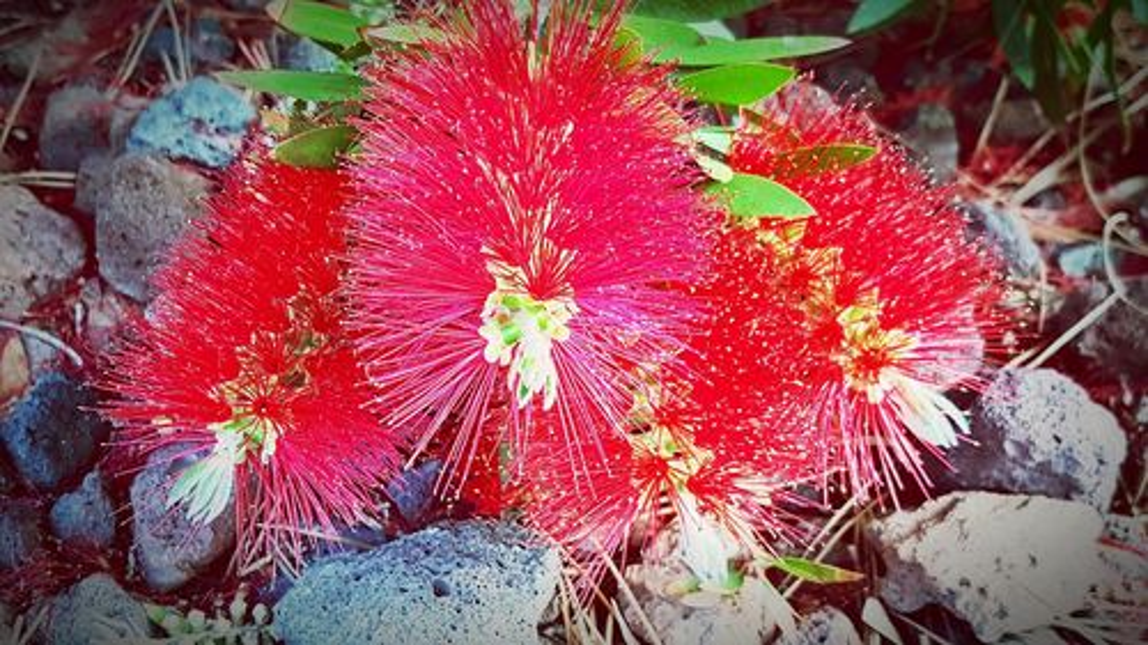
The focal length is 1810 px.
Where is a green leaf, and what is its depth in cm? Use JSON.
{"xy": [749, 49], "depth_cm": 47.3}
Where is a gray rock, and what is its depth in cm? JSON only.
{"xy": [993, 558], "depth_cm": 48.3}
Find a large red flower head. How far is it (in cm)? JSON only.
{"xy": [841, 301], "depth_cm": 47.1}
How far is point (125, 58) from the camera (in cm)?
57.7
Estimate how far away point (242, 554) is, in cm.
48.2
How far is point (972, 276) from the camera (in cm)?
48.0
